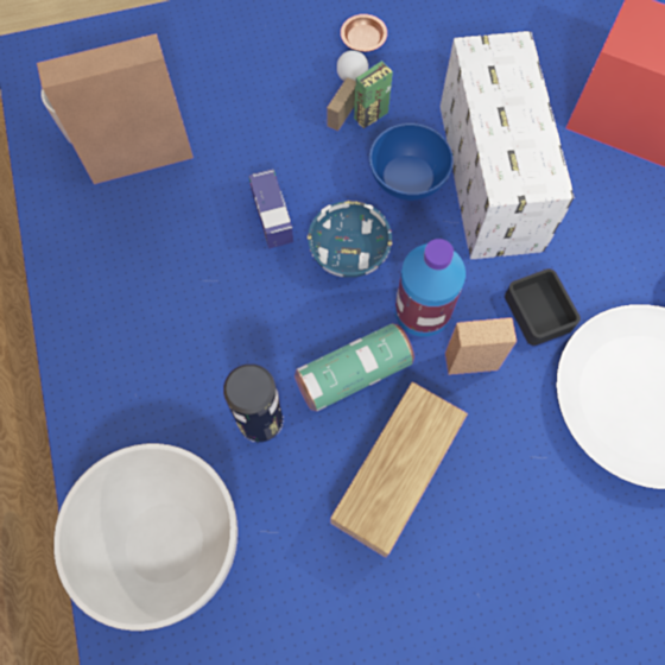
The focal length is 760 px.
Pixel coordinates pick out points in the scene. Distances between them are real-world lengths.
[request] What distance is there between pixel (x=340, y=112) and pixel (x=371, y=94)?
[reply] ~50 millimeters
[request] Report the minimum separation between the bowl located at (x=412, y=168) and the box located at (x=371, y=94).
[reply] ~44 millimeters
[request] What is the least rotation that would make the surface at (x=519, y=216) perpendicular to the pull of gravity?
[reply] ~90°
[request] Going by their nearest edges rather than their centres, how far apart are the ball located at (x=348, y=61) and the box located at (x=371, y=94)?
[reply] ~35 millimeters
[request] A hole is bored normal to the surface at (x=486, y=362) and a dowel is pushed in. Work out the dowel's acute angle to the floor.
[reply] ~0°
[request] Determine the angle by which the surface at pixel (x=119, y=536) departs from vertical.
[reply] ~50°
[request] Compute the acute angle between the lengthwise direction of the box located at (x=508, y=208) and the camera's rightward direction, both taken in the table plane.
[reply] ~84°
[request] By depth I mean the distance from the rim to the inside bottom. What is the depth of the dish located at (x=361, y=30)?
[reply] ~9 millimeters
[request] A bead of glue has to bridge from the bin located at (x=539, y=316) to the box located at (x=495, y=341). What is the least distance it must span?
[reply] ~41 millimeters
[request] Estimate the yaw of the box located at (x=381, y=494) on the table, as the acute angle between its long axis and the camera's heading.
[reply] ~32°
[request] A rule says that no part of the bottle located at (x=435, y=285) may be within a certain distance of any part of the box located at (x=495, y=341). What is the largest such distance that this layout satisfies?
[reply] ~26 millimeters
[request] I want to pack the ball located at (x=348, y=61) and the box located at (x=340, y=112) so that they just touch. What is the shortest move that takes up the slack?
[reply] ~12 millimeters
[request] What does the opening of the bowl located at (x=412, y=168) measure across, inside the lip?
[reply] ~102 millimeters
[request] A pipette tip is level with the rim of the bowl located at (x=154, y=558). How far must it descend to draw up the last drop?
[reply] ~91 millimeters
